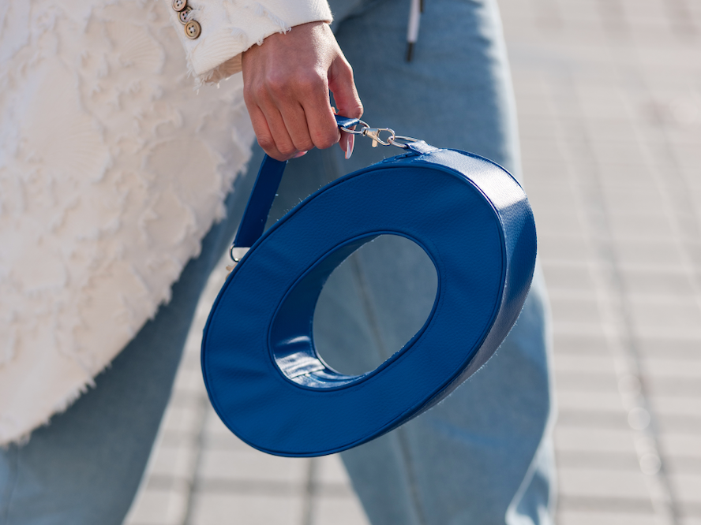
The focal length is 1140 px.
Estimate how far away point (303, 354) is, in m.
1.009
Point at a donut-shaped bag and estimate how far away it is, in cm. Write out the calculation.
Location: (305, 256)
Opposite edges: (215, 410), (516, 183)
Span in pixels = sqrt((516 - 215)^2 + (410 - 183)^2) = 377 px
True span ≈ 30.2 cm
Depth = focal length * true span / span in pixels = 1140 * 30.2 / 377 = 91.3 cm
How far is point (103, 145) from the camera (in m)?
1.048
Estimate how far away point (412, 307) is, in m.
1.179
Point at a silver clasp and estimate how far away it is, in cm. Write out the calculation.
Location: (376, 135)
Opposite edges: (341, 128), (417, 141)
Span in pixels = sqrt((417 - 341)^2 + (141 - 128)^2) = 77 px
True span ≈ 6.3 cm
Depth = focal length * true span / span in pixels = 1140 * 6.3 / 77 = 93.3 cm
